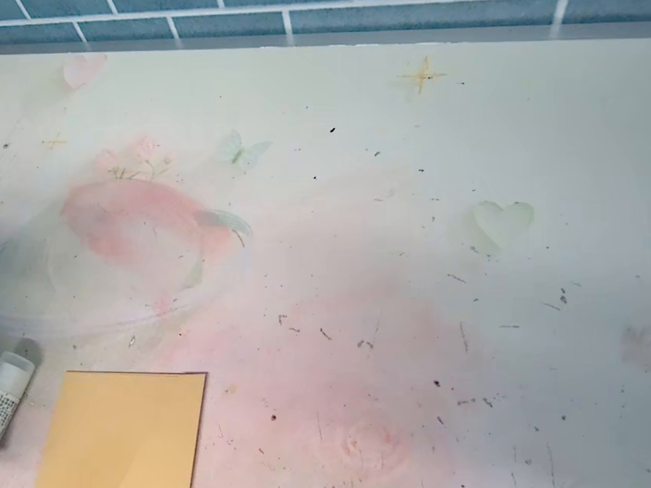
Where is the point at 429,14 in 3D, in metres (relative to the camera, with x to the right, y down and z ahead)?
(0.078, -0.175, 0.490)

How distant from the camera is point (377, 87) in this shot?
44.5 cm

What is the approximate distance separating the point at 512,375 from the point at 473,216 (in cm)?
10.3

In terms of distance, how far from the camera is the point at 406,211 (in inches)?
14.93

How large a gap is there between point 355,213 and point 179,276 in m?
0.13

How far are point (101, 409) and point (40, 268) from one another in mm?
141

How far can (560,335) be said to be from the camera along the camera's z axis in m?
0.32

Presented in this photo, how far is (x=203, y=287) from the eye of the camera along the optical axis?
1.194 ft

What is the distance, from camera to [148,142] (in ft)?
1.48

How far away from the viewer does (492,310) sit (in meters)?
0.33

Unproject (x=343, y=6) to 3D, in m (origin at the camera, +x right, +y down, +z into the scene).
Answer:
(0.009, -0.192, 0.499)

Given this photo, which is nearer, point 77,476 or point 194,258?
point 77,476

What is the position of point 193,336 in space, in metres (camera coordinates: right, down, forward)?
(-0.091, 0.060, 0.344)

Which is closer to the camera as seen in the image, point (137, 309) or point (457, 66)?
point (137, 309)

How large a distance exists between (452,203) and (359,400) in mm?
143

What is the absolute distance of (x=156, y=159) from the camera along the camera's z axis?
0.44 metres

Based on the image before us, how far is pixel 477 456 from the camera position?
290 millimetres

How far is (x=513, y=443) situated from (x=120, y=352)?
247 millimetres

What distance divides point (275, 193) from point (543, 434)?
225 millimetres

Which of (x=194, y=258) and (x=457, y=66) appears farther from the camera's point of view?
(x=457, y=66)

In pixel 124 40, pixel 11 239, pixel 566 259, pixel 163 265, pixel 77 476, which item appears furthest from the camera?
pixel 124 40

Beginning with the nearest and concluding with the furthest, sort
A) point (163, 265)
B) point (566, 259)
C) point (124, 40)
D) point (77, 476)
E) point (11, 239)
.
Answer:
1. point (77, 476)
2. point (566, 259)
3. point (163, 265)
4. point (11, 239)
5. point (124, 40)

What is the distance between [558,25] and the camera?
0.47 meters
